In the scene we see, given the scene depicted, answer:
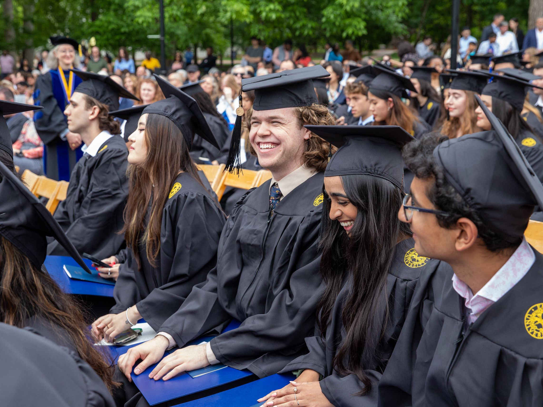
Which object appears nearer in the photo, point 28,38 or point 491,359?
point 491,359

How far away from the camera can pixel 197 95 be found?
19.2 feet

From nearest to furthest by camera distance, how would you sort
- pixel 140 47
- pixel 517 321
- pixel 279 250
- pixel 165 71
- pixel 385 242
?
pixel 517 321 < pixel 385 242 < pixel 279 250 < pixel 165 71 < pixel 140 47

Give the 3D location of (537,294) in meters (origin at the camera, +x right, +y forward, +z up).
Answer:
(0.80, 1.55, -0.27)

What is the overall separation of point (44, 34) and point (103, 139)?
24.8m

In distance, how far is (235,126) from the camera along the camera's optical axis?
3228 mm

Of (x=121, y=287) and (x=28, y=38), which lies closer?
(x=121, y=287)

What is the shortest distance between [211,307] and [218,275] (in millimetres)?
186

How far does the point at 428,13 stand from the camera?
23.6 meters

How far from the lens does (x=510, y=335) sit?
156 cm

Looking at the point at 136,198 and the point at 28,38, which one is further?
the point at 28,38

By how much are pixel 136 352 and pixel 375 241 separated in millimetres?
1317

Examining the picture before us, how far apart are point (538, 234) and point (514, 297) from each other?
60.0 inches

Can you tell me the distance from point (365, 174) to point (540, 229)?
1282 millimetres

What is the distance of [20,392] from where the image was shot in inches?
34.0

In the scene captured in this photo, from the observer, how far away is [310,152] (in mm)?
2860

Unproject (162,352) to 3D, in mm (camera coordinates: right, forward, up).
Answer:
(-559, 2627, -767)

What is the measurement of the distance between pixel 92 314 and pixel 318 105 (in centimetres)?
230

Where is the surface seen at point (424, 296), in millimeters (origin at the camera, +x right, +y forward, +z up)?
(596, 2006, -364)

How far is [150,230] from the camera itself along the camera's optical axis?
3132 millimetres

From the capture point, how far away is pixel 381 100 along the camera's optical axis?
18.6 ft

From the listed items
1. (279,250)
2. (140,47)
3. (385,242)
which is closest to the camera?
(385,242)

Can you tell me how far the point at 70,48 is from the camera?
23.3 feet
